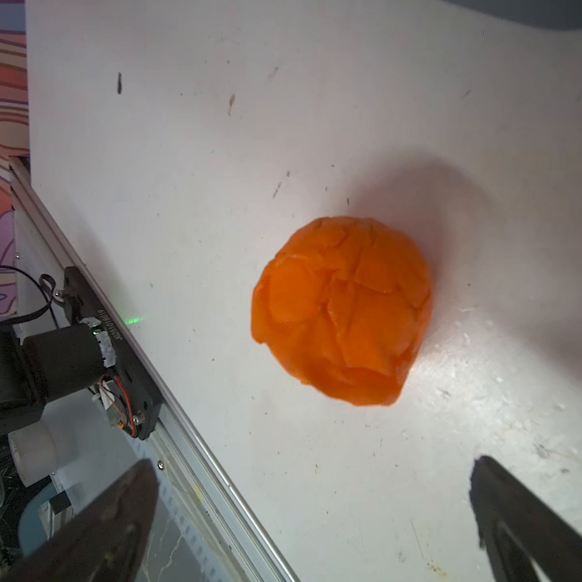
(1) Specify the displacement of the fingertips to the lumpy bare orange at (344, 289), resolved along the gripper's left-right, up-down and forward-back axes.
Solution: To land the fingertips on the lumpy bare orange at (344, 289), translate the gripper 0.008 meters to the right, 0.042 meters up and 0.030 meters forward.
